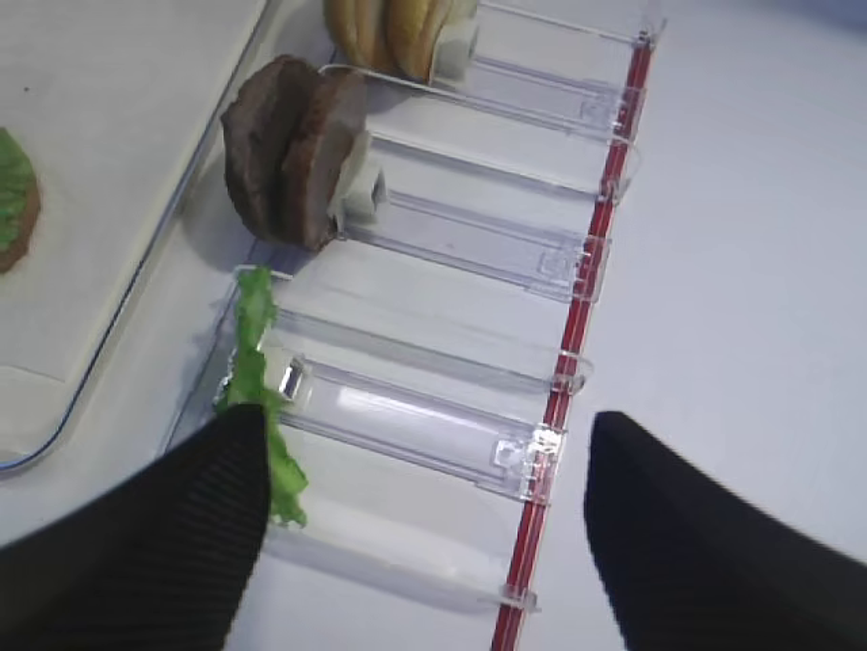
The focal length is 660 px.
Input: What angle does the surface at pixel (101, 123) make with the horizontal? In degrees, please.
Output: 0°
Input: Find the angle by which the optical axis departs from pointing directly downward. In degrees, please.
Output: 18°
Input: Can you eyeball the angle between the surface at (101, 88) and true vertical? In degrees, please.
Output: 90°
